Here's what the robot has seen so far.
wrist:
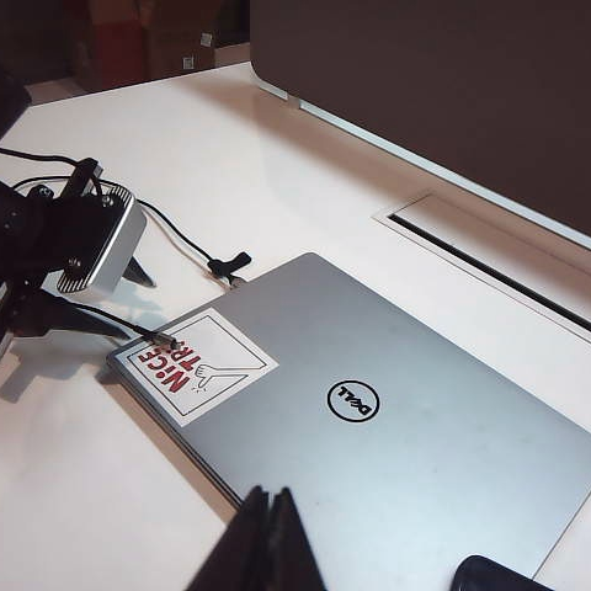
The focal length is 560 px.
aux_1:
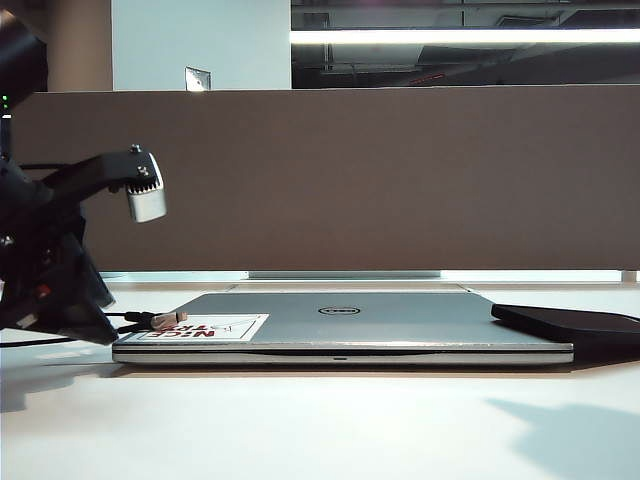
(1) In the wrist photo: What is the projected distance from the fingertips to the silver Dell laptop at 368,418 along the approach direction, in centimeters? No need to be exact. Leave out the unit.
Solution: 24
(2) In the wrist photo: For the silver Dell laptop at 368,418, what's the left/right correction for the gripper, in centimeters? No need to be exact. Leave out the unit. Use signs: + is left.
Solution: -4
